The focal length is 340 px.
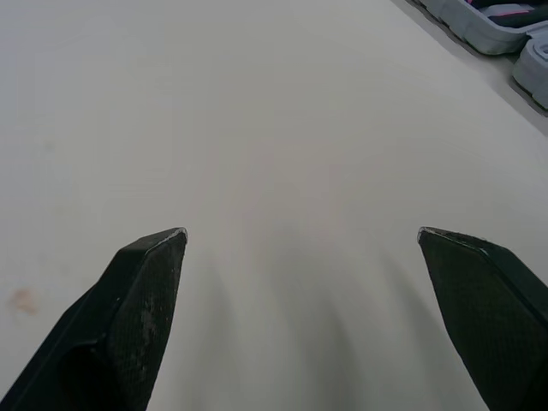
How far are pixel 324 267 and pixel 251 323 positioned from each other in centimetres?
3.6

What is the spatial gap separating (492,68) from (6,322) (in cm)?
29.9

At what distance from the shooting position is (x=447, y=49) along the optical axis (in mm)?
235

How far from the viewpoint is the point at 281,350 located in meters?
0.120

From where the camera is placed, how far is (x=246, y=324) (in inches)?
4.82

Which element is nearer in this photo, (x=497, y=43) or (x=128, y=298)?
(x=128, y=298)

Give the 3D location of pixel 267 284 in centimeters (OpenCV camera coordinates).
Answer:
(-0.4, 3.1, 13.2)

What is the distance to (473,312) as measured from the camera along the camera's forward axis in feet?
0.245

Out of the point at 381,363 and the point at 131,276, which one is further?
the point at 381,363

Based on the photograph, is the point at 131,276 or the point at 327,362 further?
the point at 327,362

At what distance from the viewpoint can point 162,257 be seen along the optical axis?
0.259 ft

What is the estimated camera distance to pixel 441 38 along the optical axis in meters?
0.240

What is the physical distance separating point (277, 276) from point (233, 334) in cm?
2.8

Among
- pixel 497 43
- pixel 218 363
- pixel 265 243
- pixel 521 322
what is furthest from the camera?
pixel 497 43

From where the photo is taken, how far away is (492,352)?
0.068 meters

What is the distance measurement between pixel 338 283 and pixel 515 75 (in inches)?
7.34

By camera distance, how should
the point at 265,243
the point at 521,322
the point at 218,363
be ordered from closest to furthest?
1. the point at 521,322
2. the point at 218,363
3. the point at 265,243

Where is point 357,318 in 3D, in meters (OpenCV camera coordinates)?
(0.030, 0.043, 0.126)

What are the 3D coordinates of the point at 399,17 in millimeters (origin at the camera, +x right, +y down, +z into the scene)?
(92, -142, 252)

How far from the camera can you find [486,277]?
7.1 cm

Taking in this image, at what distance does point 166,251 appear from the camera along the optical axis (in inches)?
3.26

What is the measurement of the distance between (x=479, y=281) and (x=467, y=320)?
1.1cm
